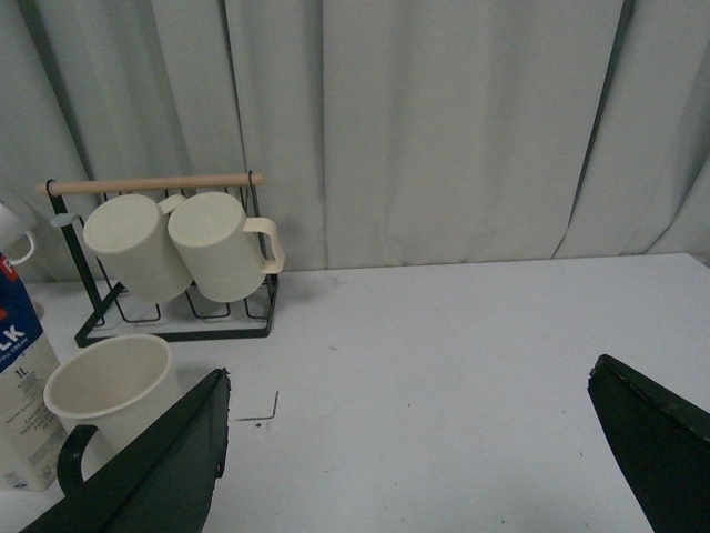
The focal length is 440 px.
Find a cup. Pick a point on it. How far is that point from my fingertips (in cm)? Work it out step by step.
Where the fingertips would meet: at (390, 371), depth: about 10.0 cm
Cup: at (213, 233), depth: about 42.0 cm
Ahead = object depth - fingertip depth = 42.0 - 10.0 = 32.0 cm
Right of the fingertips: about -14.3 cm
Down from the fingertips: about -5.9 cm
Distance = sqrt(ahead^2 + right^2 + down^2) = sqrt(32.0^2 + (-14.3)^2 + (-5.9)^2) = 35.5 cm
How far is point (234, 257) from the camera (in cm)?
43.9
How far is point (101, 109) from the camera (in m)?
0.500
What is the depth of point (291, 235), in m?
0.602
